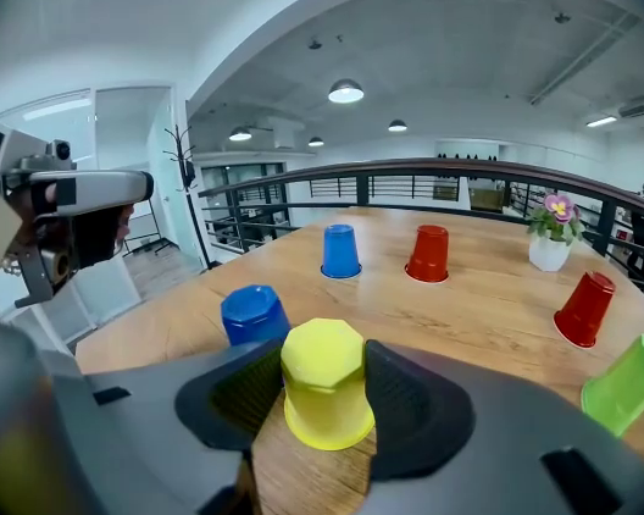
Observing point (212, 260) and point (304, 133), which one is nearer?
point (212, 260)

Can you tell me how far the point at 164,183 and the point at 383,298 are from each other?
3.348 metres

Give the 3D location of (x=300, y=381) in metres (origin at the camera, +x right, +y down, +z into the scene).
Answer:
(-0.011, 0.061, 0.082)

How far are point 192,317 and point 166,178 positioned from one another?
9.675ft

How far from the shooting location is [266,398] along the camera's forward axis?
0.077 m

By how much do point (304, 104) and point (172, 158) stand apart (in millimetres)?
3975

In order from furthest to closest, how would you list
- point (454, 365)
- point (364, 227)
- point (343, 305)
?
1. point (364, 227)
2. point (343, 305)
3. point (454, 365)

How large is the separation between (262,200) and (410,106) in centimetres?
559.6

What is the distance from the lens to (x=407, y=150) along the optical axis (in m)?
4.650

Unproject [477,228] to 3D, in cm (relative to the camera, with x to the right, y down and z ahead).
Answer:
(47.4, -8.6, 46.0)

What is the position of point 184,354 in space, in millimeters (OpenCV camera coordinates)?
(-156, 111, 170)

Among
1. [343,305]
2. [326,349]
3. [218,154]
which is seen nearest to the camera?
[326,349]

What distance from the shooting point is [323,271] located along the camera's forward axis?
318 millimetres

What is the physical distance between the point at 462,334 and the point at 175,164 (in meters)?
2.634

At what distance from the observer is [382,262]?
13.19 inches

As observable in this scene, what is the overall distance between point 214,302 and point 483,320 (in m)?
0.374

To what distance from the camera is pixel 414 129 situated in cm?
424.5

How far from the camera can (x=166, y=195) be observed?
225.3 cm

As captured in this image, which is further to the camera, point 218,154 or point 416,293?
point 218,154

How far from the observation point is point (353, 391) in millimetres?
85

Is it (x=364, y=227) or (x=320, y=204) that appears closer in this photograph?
(x=364, y=227)

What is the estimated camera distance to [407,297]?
0.783ft

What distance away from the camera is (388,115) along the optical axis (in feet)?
13.982
